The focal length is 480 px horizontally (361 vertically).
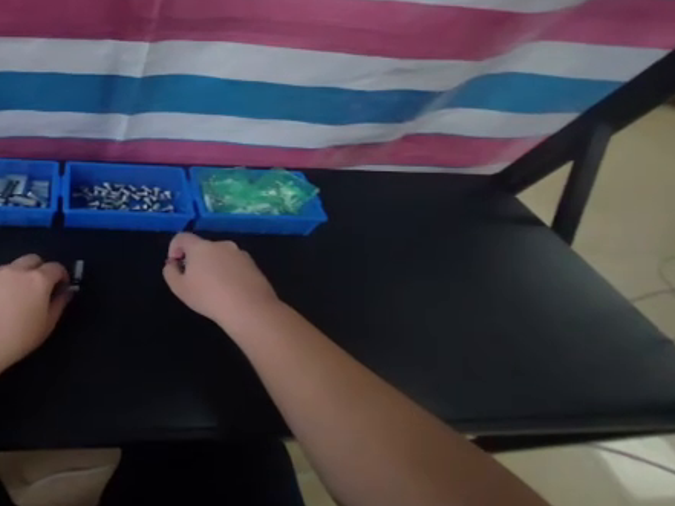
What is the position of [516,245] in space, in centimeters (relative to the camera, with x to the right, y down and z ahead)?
(22.9, -2.6, 88.9)

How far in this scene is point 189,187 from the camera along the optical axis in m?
0.547

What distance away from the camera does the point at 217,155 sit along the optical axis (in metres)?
0.643

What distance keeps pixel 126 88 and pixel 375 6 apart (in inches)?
10.36

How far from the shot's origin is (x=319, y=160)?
74.1 centimetres

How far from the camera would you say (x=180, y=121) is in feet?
1.810

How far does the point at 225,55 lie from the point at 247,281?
11.57 inches

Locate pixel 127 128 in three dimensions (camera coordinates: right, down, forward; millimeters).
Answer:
(-225, -183, 531)

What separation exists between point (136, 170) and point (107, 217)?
95 millimetres

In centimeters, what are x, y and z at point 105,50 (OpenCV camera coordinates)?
(-19.6, -24.9, 39.5)

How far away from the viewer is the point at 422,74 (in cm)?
59.0

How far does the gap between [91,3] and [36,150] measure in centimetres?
26.8

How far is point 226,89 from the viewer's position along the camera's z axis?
0.513 metres

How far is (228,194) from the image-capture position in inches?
21.89

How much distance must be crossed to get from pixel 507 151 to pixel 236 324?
0.621 metres

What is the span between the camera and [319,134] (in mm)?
665

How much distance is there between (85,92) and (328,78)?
266 mm

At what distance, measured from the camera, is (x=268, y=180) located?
1.934 ft
